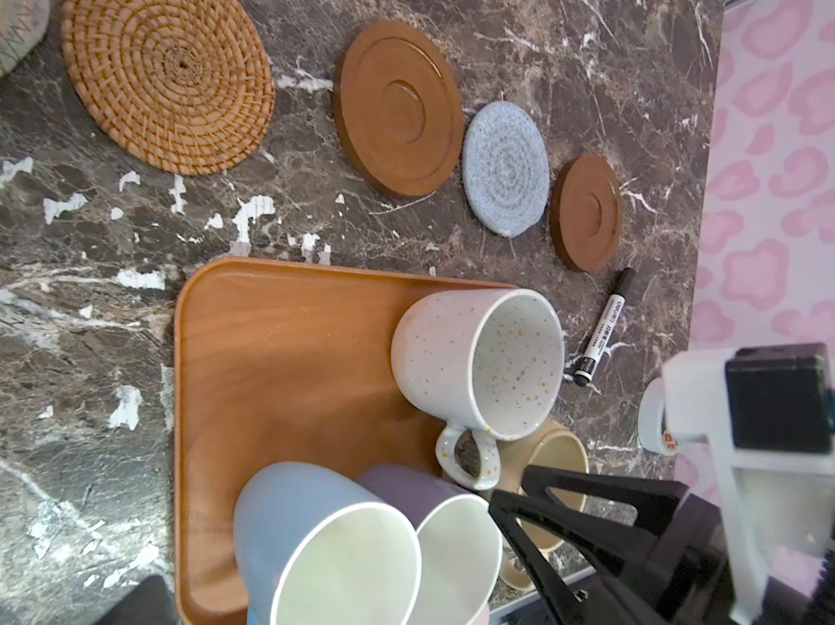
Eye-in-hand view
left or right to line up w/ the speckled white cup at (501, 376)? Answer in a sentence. Measured against the claw, the speckled white cup at (501, 376) lies right.
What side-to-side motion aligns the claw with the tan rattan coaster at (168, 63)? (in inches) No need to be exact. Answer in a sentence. The TCP must translate sideways to align with the tan rattan coaster at (168, 63), by 4 inches left.
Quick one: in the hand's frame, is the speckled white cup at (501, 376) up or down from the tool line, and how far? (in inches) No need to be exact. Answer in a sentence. The up/down move of the end effector in its own frame that lines it up with the speckled white cup at (501, 376) is 3 inches down.
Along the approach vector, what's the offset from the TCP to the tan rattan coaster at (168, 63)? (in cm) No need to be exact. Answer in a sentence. Along where the gripper points, the separation between its tips and the tan rattan coaster at (168, 63) is 21 centimeters.
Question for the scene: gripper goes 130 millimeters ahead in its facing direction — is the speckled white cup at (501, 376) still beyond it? yes
